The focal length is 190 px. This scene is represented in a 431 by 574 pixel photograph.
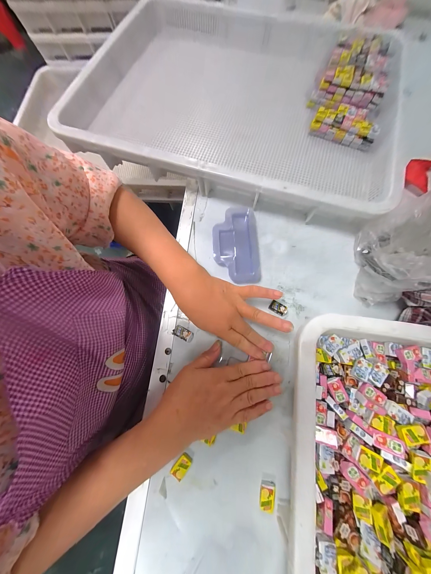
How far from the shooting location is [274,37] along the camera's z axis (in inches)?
16.09

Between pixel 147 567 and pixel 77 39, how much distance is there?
46.13 inches

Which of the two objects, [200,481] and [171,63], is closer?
[200,481]

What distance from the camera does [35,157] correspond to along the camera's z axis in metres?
0.181

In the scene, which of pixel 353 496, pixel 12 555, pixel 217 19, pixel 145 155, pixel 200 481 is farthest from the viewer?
pixel 217 19

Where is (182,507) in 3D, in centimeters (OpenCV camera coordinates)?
(-4.2, 28.0, 23.6)

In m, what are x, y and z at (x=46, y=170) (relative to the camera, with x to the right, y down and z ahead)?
(-0.172, -0.119, 0.189)

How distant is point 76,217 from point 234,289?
0.723 ft

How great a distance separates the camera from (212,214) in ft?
1.155

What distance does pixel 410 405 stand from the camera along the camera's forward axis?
0.700 ft

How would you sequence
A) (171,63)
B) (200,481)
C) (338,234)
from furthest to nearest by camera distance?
1. (171,63)
2. (338,234)
3. (200,481)

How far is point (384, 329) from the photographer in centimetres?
22.4

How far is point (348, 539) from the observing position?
187 millimetres

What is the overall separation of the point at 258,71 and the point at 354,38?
212 mm

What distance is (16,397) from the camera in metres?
0.138

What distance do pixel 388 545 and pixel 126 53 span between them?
91.9cm

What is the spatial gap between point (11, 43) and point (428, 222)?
2868mm

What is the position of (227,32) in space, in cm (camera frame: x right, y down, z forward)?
(2.6, -56.3, 41.0)

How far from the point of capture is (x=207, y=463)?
0.248 m

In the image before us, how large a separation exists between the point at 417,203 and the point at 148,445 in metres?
0.433

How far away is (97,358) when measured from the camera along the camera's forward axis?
0.199 m

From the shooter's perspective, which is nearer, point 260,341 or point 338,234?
point 260,341
